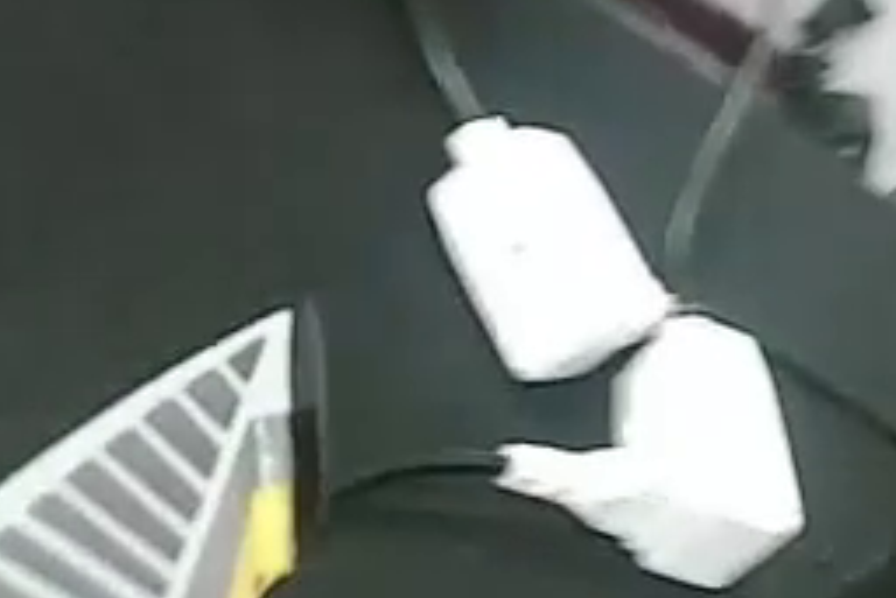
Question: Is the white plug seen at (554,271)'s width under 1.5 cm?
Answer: no

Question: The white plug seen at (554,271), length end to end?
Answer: 6 cm

